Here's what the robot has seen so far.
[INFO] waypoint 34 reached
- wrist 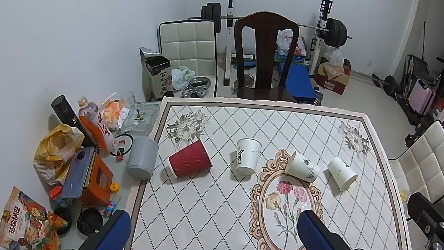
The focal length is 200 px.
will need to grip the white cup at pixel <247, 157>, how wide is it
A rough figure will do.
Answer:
approx. 6 centimeters
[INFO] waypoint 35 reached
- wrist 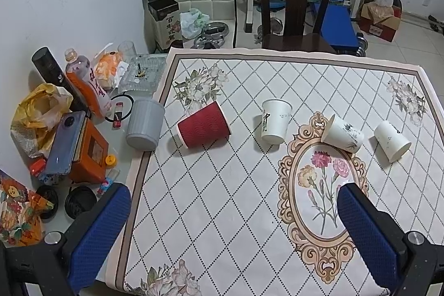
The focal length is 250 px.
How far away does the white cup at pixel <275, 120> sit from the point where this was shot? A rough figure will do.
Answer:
approx. 55 centimeters
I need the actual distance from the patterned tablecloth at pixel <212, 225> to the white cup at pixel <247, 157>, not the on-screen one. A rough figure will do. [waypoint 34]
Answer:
approx. 20 centimeters
